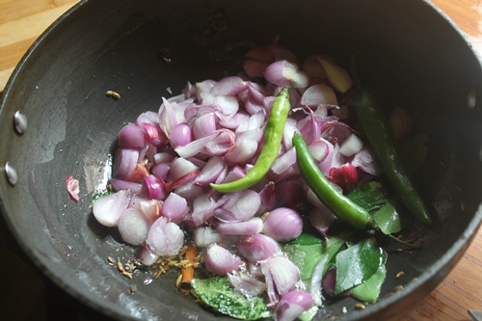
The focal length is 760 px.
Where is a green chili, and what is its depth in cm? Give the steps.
Location: (388, 154)
Endpoints: (359, 93), (425, 224)
Apparent size = √((425 − 359)² + (224 − 93)²) = 147 px
Real size ≈ 7.8 cm
Distance = focal length × real size ÷ apparent size = 760 × 7.8 ÷ 147 = 40.3 cm
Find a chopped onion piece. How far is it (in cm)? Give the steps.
Location: (241, 227)
Endpoints: (216, 229), (262, 225)
Apparent size = √((262 − 216)² + (229 − 225)²) = 46 px
Real size ≈ 2.4 cm
Distance = focal length × real size ÷ apparent size = 760 × 2.4 ÷ 46 = 39.7 cm
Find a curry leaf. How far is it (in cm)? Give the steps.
Location: (228, 299)
Endpoints: (191, 282), (269, 316)
Apparent size = √((269 − 191)² + (316 − 282)²) = 85 px
Real size ≈ 4.2 cm
Distance = focal length × real size ÷ apparent size = 760 × 4.2 ÷ 85 = 37.6 cm
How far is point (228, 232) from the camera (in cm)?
39.5
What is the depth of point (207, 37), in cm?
44.9
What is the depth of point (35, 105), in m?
0.40
